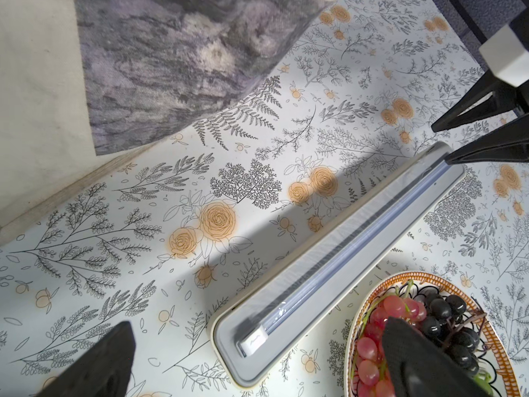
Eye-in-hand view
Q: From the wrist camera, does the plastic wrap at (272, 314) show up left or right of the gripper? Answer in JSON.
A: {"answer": "right"}
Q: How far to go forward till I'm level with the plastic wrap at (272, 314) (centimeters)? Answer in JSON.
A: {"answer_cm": 7.6}
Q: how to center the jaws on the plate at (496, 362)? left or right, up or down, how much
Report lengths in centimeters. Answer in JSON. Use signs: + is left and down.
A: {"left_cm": -26.0, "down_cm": 19.9}
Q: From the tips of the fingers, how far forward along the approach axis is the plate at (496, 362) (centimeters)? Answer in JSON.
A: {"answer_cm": 10.5}
